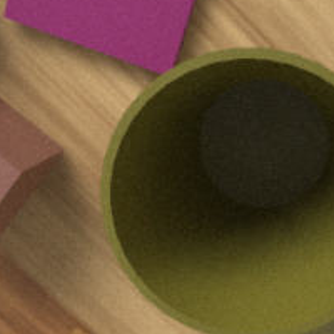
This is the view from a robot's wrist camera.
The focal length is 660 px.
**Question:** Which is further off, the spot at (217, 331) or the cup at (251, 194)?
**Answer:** The cup at (251, 194).

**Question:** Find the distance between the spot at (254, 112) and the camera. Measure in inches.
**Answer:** Its depth is about 11.3 in.

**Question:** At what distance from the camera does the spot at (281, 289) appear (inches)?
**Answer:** Approximately 8.7 in.

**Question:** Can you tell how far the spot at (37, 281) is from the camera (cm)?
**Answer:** 32.6 cm, roughly.

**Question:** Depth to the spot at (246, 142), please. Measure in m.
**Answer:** Depth: 0.289 m.

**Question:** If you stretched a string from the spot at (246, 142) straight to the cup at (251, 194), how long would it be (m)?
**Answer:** Looks like 0.023 m.

